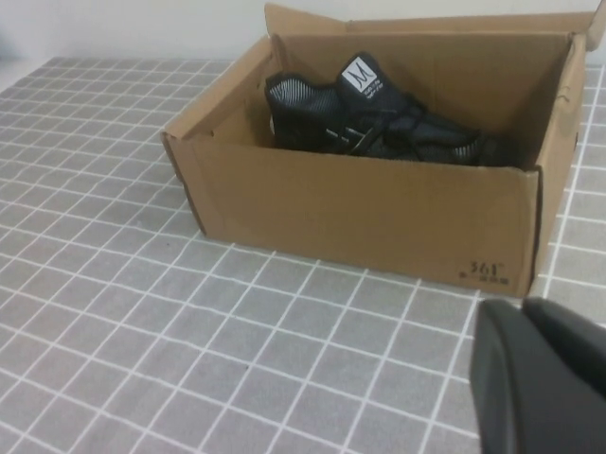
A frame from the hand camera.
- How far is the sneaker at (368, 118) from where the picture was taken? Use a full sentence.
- In camera coordinates, the sneaker at (368, 118) has a depth of 556mm.
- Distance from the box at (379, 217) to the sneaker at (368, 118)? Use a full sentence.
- distance from the sneaker at (368, 118) to the box at (379, 217) is roughly 139mm
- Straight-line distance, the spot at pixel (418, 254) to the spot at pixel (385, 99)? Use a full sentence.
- The actual distance between the spot at pixel (418, 254) and the spot at pixel (385, 99) is close to 176mm.
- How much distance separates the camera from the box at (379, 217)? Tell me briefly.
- The scene depth at the box at (379, 217) is 458mm.
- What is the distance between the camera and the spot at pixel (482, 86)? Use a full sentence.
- From where the picture was taken, the spot at pixel (482, 86) is about 567mm away.
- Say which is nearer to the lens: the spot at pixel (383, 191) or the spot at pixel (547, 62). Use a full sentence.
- Depth-wise, of the spot at pixel (383, 191) and the spot at pixel (547, 62), the nearer is the spot at pixel (383, 191).
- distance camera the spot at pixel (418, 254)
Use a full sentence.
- The camera sees the spot at pixel (418, 254) at a depth of 469mm.
